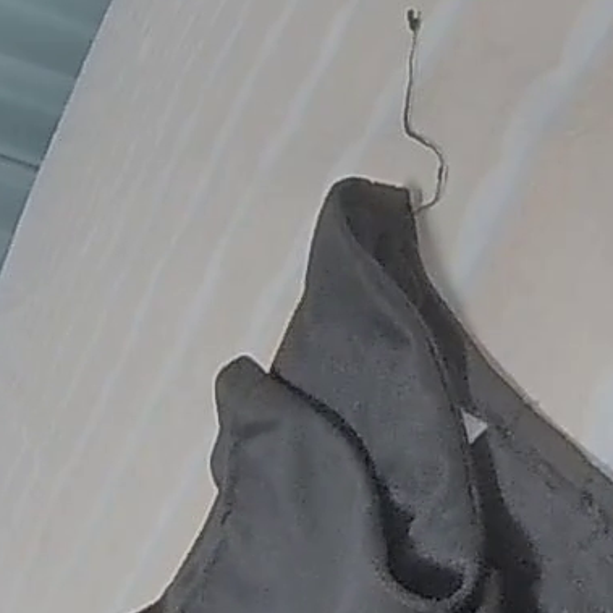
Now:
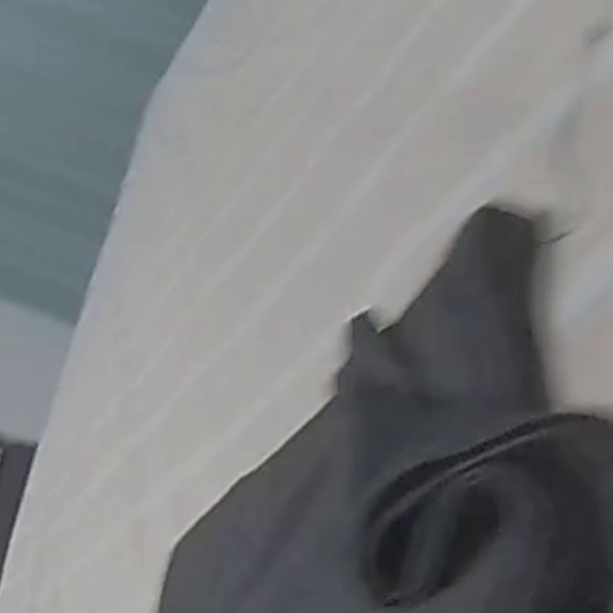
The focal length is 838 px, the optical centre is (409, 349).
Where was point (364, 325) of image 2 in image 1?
[240, 373]
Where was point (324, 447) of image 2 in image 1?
[224, 539]
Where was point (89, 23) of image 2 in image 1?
out of view
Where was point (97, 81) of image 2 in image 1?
out of view
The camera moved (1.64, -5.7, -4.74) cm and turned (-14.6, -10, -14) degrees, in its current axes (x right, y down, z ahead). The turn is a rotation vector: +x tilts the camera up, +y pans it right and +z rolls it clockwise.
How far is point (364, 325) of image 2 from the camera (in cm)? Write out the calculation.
Same point in image 1: (240, 373)
Lens distortion: small
Without the rotation = (240, 373) rotated by (14.6, 10, 14) degrees = (411, 135)
Disparity in y = 135 - 325 = -190 px
Pixels from centre = 135 - 349 = -214 px
Depth = (focal length × move down - pixels from centre × move ahead) / disparity = (838 × (-5.7) - (-214) × (-4.74)) / (-190) = (-4776.6 - 1014.36) / (-190) = -5790.96 / (-190) = 30.5 cm
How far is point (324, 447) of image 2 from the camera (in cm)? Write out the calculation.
Same point in image 1: (224, 539)
Lens distortion: small
Without the rotation = (224, 539) rotated by (14.6, 10, 14) degrees = (362, 291)
Disparity in y = 291 - 447 = -156 px
Pixels from centre = 291 - 349 = -58 px
Depth = (focal length × move down - pixels from centre × move ahead) / disparity = (838 × (-5.7) - (-58) × (-4.74)) / (-156) = (-4776.6 - 274.92) / (-156) = -5051.52 / (-156) = 32.4 cm
